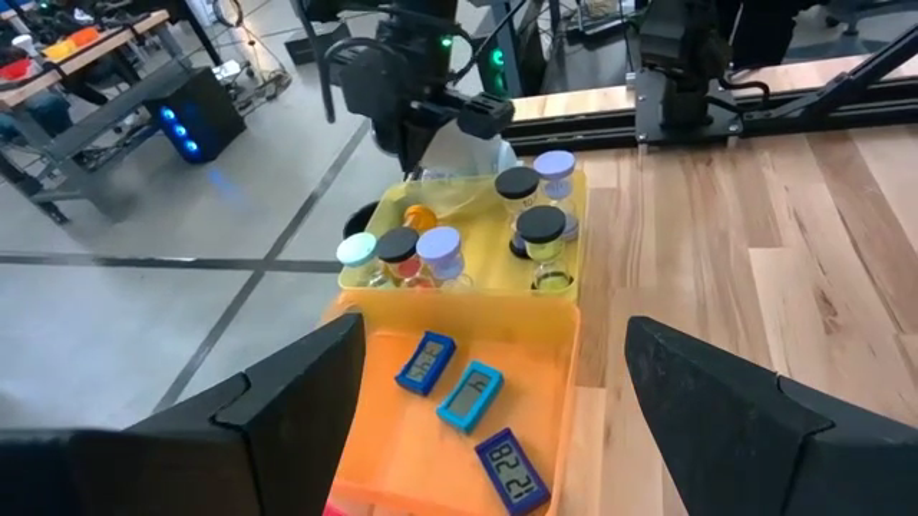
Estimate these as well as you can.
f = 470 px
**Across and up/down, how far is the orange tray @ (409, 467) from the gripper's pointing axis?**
Left: 5.6cm, then down: 25.1cm.

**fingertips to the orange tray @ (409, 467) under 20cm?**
No.

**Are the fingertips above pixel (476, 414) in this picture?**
Yes.

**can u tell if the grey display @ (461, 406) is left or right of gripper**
Left.

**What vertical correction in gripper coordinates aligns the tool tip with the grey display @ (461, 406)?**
Down: 20.9cm.

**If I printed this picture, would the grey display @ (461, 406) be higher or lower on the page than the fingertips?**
Lower.

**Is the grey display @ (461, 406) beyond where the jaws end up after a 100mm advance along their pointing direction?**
Yes.

